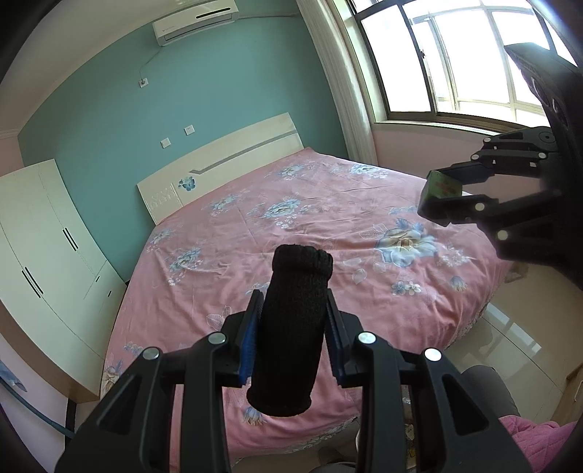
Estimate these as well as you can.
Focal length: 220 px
the white headboard at (219, 164) range from camera (m):
2.076
straight-line distance the green box at (443, 186) to the black knitted tube-shaped sleeve at (292, 328) (m):
0.146
the black knitted tube-shaped sleeve at (292, 328) depth from viewpoint (m):
0.091
the pink flowered sheet at (292, 226) z distance from camera (m):
1.025
sensor-to-point (409, 340) distance (m):
0.435
the green box at (443, 186) distance from viewpoint (m):
0.138
Euclidean distance the pink flowered sheet at (292, 226) to point (478, 202) (m):
0.930
point (112, 206) camera depth (m):
1.842
